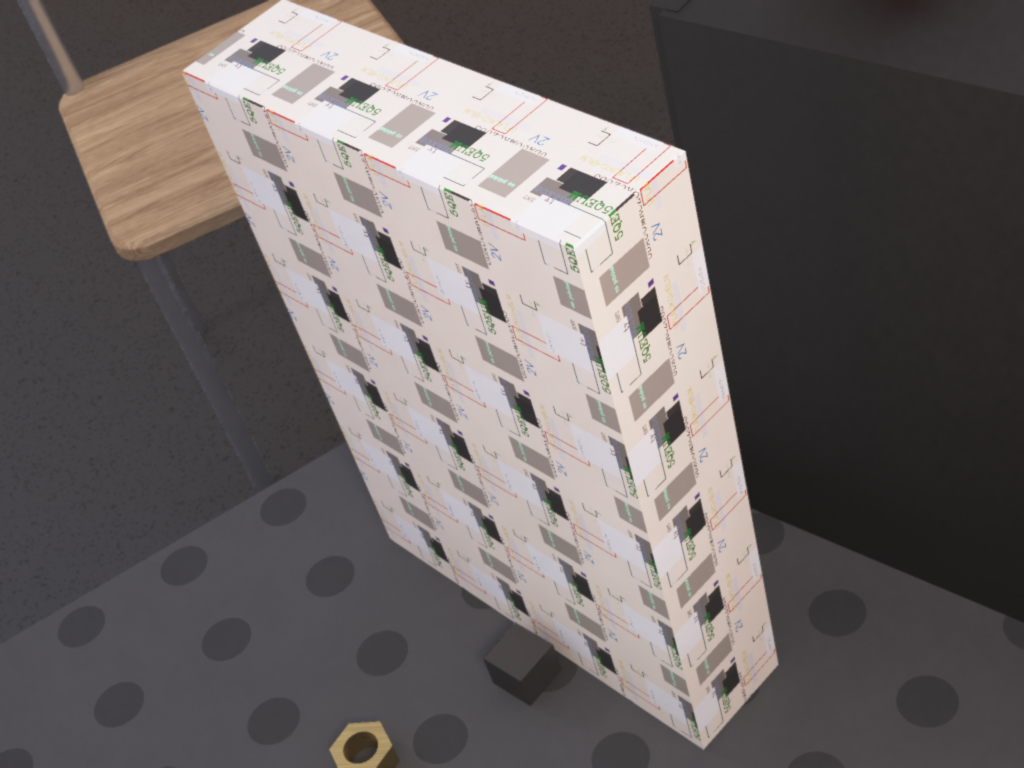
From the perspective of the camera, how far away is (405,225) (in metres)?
0.540

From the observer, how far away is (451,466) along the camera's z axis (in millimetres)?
663

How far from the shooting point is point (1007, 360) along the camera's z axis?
570 millimetres

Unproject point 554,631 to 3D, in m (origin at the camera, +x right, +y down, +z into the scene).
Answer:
(0.019, 0.113, 0.707)

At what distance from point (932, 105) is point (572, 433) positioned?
0.545 ft

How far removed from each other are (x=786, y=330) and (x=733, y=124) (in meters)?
0.104

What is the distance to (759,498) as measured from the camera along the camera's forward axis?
0.745 metres

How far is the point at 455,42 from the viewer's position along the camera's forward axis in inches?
111.42

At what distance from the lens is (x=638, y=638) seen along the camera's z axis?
638 millimetres

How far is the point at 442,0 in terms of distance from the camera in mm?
2943

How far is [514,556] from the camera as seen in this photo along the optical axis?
2.230ft

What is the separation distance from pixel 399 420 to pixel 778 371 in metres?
0.165

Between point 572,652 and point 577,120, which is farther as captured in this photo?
point 572,652

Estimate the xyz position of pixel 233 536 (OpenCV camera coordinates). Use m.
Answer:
(-0.147, 0.081, 0.820)

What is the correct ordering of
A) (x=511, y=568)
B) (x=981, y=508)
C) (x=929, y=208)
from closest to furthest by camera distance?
(x=929, y=208)
(x=981, y=508)
(x=511, y=568)

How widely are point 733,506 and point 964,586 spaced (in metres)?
0.148

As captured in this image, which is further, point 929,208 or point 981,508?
point 981,508
